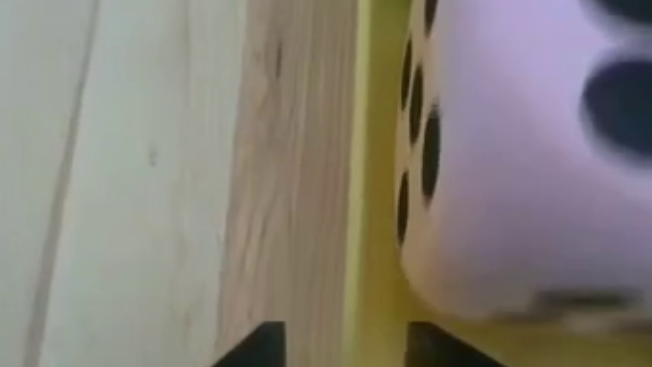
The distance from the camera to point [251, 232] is 16 centimetres.
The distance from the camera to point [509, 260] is 9 centimetres.
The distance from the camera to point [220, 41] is 18 centimetres.
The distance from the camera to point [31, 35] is 18 centimetres.
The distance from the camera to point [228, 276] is 16 centimetres.
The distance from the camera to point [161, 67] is 18 centimetres.
